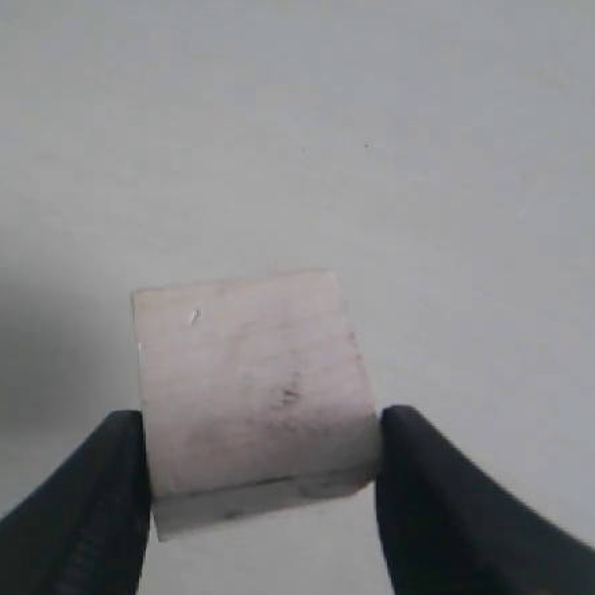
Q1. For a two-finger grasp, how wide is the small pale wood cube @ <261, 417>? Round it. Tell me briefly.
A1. Around 4 centimeters, I'd say.

